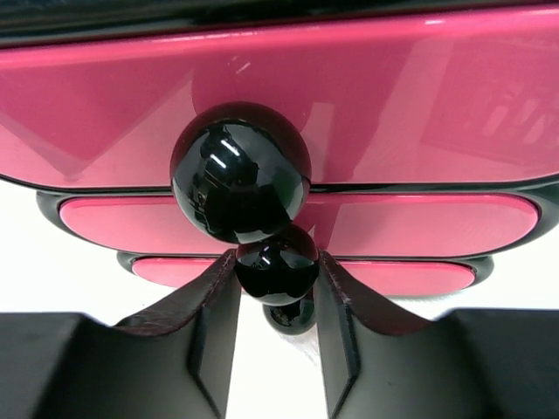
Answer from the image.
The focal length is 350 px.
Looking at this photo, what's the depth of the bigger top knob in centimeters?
7.1 cm.
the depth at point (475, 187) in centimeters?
9.8 cm.
